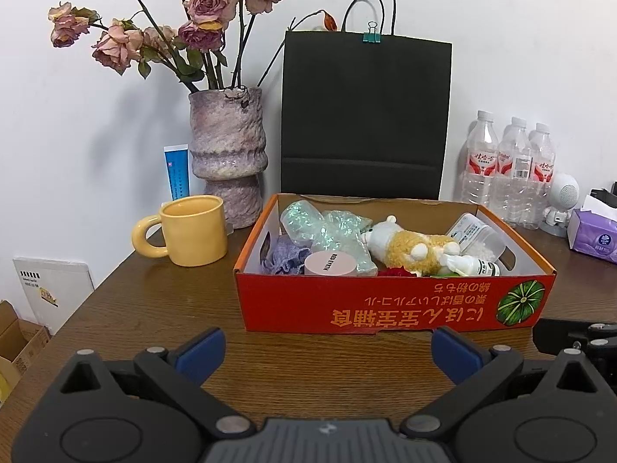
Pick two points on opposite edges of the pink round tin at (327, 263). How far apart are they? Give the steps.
True size ≈ 5.4 cm
Endpoints: (304, 263), (356, 263)
Size in the image = 356 − 304 = 52 px
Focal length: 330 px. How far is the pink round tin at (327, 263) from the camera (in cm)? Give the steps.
Distance = focal length × true size ÷ size in the image = 330 × 5.4 ÷ 52 = 34.3 cm
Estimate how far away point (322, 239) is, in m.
0.38
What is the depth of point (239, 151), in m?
0.48
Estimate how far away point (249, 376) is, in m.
0.26
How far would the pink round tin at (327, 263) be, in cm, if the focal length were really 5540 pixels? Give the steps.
Distance = focal length × true size ÷ size in the image = 5540 × 5.4 ÷ 52 = 575.3 cm
